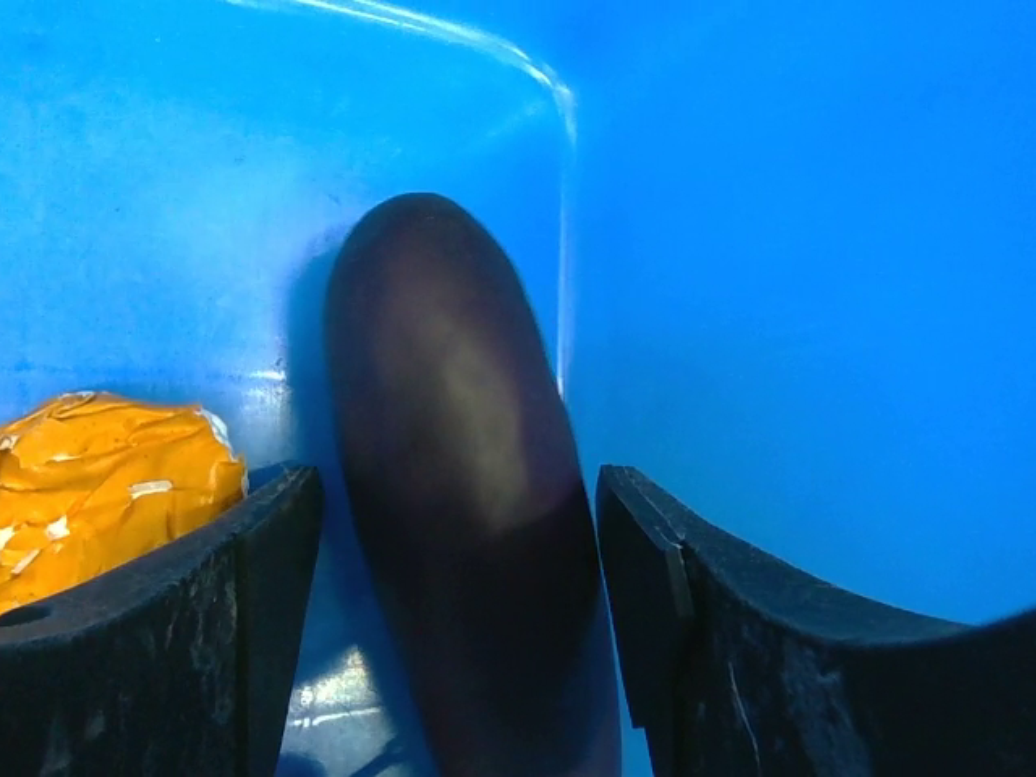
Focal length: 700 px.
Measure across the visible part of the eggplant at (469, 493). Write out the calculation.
Actual size ~ 4.3 cm
Edges: (352, 519), (580, 469)
Size in the image = sqrt((580 - 352)**2 + (519 - 469)**2) = 233 px
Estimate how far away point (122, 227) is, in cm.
14.1
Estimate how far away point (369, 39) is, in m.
0.162
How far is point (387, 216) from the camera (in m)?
0.133
